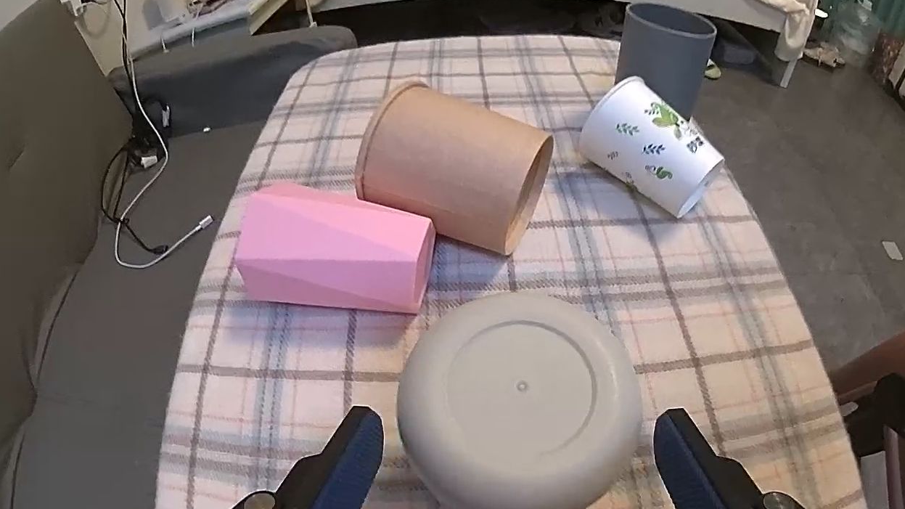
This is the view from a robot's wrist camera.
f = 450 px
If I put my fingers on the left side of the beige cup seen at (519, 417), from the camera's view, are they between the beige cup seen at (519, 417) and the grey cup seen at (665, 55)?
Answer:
no
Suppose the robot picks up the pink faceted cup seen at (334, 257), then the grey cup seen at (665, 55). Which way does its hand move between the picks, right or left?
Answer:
right
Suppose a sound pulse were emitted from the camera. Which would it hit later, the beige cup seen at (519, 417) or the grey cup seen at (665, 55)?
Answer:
the grey cup
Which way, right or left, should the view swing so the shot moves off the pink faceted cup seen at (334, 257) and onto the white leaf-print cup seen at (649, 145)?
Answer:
right
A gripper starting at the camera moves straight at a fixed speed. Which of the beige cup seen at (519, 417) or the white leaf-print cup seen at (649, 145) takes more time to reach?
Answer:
the white leaf-print cup
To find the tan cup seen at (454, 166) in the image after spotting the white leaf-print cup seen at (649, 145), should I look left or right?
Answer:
left
